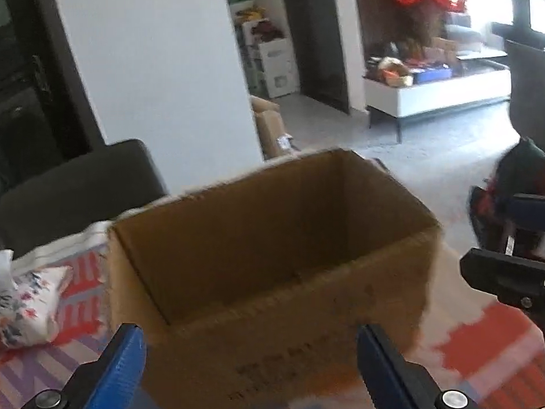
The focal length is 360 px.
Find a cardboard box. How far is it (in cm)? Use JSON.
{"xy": [250, 282], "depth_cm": 38.9}
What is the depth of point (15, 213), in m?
0.62
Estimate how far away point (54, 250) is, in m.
0.59
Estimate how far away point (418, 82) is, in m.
1.97
